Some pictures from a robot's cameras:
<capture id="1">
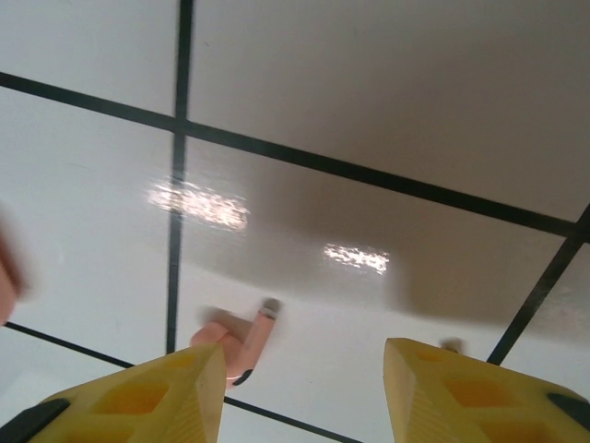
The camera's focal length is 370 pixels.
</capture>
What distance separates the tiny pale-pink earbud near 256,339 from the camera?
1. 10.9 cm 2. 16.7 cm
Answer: 1. 10.9 cm
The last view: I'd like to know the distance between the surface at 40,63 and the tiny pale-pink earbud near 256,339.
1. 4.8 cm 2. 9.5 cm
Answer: 2. 9.5 cm
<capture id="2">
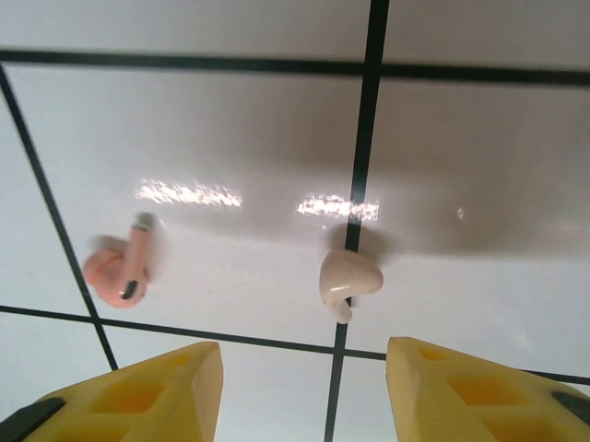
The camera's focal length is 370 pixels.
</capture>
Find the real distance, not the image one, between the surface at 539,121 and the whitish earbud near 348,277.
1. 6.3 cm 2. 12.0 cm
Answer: 1. 6.3 cm
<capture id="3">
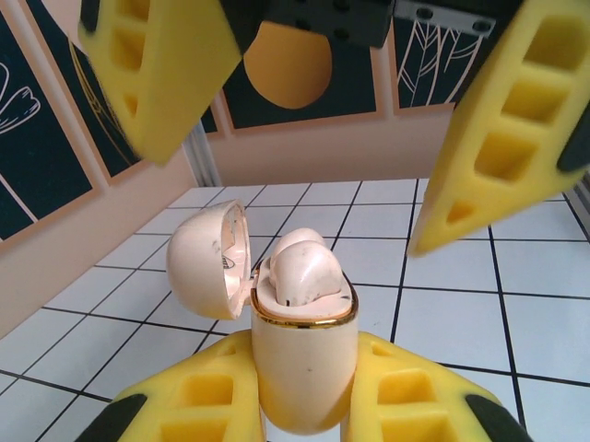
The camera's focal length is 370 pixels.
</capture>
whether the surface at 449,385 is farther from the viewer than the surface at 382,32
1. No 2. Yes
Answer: 1. No
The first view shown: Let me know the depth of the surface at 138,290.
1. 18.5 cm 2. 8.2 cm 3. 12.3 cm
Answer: 3. 12.3 cm
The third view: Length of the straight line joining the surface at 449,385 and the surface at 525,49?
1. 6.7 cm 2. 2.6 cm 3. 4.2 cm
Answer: 1. 6.7 cm
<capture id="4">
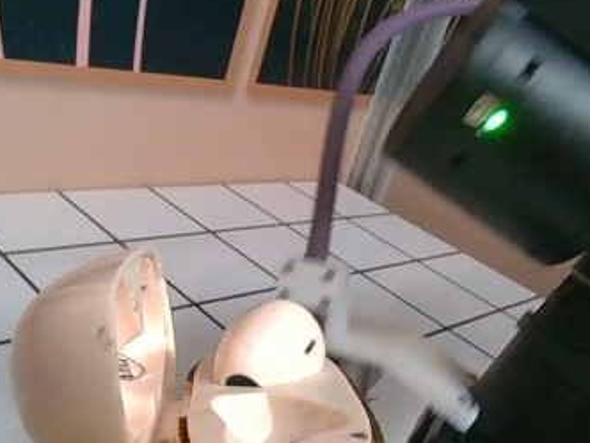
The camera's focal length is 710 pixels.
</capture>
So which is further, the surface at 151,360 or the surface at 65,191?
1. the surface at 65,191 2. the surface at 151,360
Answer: 1. the surface at 65,191
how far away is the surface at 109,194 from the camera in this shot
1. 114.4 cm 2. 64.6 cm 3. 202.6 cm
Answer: 2. 64.6 cm
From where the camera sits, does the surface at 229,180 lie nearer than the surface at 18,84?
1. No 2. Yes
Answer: 1. No
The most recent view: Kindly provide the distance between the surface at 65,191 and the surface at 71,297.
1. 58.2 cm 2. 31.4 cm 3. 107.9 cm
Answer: 1. 58.2 cm
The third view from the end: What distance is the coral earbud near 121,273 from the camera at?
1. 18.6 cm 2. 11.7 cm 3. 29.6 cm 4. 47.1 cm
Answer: 2. 11.7 cm
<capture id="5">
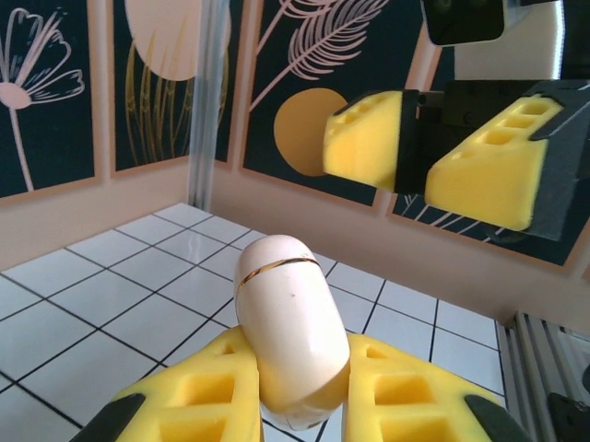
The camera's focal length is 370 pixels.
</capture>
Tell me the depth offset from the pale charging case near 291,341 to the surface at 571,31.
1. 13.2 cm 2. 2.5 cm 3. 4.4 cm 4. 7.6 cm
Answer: 1. 13.2 cm
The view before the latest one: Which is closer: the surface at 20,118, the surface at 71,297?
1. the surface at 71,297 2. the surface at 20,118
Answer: 1. the surface at 71,297
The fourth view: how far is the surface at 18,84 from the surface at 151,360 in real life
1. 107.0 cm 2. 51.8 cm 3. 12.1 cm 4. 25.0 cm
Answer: 2. 51.8 cm
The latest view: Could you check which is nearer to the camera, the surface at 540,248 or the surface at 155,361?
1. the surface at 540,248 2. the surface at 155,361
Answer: 2. the surface at 155,361
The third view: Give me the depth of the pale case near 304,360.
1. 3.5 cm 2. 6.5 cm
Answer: 2. 6.5 cm
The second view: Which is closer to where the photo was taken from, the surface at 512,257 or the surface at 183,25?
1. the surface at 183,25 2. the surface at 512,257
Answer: 1. the surface at 183,25
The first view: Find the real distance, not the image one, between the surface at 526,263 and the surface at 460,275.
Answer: 1.6 cm.
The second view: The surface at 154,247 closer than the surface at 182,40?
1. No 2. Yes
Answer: 1. No
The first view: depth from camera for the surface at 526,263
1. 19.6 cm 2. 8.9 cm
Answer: 2. 8.9 cm
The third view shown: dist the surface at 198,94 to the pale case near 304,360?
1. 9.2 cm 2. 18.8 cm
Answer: 1. 9.2 cm
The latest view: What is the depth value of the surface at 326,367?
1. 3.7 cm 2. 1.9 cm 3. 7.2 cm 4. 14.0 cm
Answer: 3. 7.2 cm
